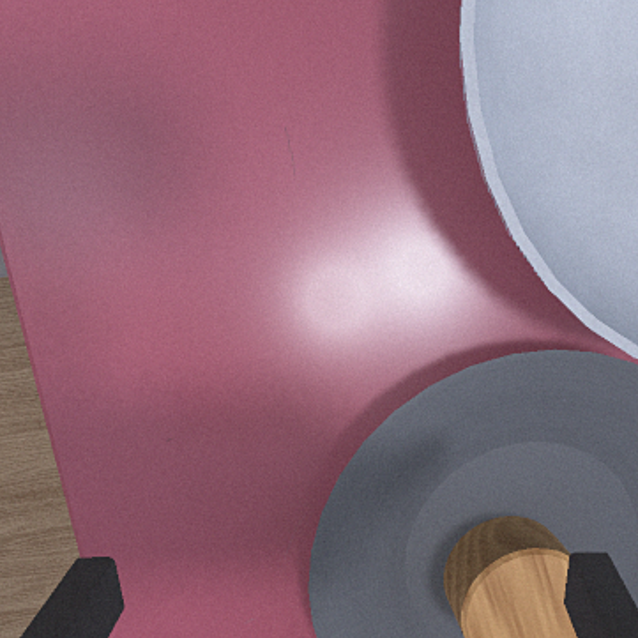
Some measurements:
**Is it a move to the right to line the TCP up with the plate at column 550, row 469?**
Yes

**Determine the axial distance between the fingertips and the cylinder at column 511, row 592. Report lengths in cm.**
About 5.1 centimeters, forward only.

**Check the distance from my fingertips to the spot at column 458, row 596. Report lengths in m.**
approx 0.081 meters

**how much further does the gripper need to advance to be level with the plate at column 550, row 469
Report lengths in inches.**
Roughly 3.4 inches ahead of the tips.

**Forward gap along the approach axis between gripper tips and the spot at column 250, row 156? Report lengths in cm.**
8.8 centimeters ahead.

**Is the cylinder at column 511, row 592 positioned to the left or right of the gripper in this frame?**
I'm going with right.

